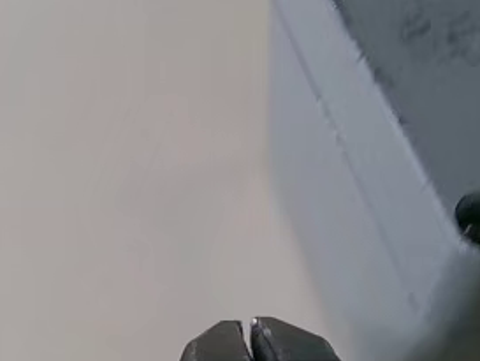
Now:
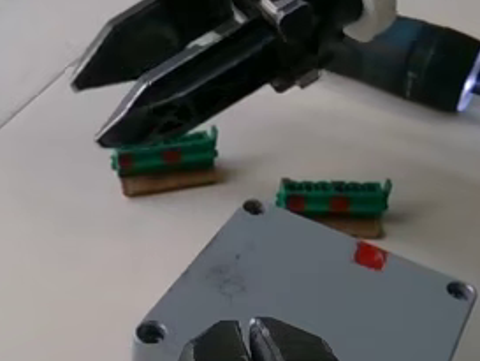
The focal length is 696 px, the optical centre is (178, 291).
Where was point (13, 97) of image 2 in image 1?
out of view
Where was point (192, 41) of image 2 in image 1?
out of view
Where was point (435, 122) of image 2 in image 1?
out of view
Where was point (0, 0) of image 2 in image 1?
out of view
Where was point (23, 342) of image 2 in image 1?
[21, 157]
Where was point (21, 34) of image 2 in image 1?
out of view
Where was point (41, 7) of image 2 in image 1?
out of view
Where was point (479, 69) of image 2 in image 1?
out of view
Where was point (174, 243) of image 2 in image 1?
out of view
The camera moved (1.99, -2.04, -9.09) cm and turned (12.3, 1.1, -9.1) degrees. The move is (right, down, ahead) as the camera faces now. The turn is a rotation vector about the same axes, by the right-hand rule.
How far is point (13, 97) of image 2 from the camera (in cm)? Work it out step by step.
In image 1: out of view, so can't triangulate
Depth by eye ≈ 35.5 cm
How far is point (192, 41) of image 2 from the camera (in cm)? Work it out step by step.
In image 1: out of view, so can't triangulate
Depth by eye ≈ 28.3 cm
